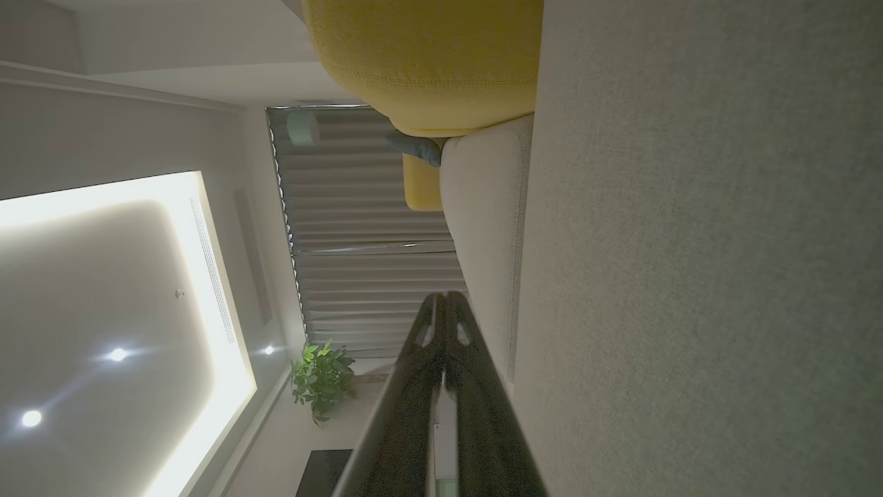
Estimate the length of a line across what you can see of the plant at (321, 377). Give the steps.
True size ≈ 72.0 cm
Opposite edges: (295, 401), (345, 356)
Apparent size = √((345 − 295)² + (401 − 356)²) = 67 px
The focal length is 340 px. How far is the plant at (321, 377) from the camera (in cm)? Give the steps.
Distance = focal length × true size ÷ apparent size = 340 × 72.0 ÷ 67 = 365.4 cm
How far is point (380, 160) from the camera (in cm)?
370.5
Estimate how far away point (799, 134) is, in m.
0.10
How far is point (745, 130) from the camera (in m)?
0.12
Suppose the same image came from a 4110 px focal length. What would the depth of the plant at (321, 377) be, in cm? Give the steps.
Distance = focal length × true size ÷ apparent size = 4110 × 72.0 ÷ 67 = 4416.7 cm
